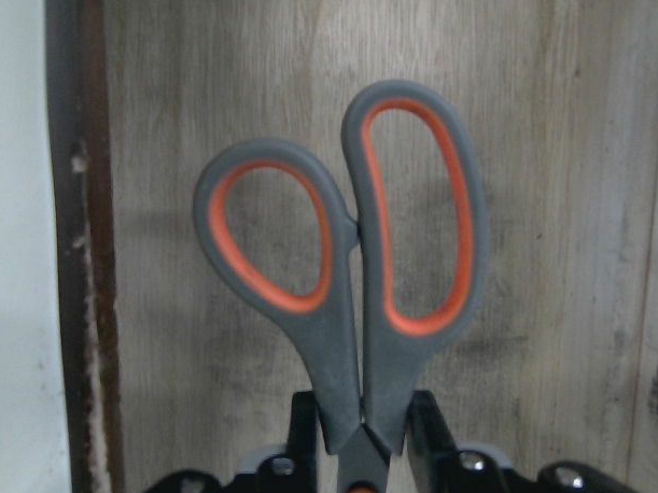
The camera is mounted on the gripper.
In camera coordinates, the spot at x=57, y=17 has a depth of 4.3 inches.
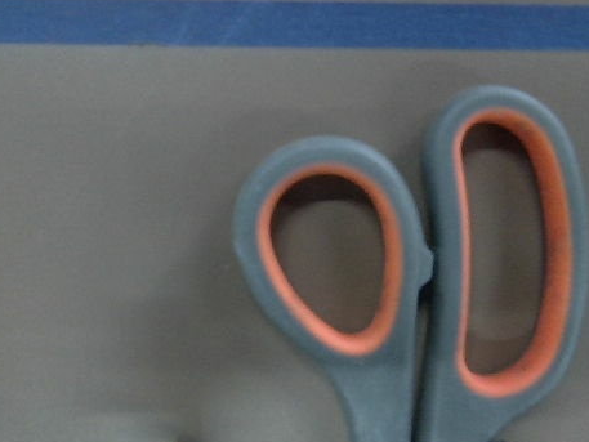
In camera coordinates, the spot at x=391, y=351 has a depth of 5.3 inches.
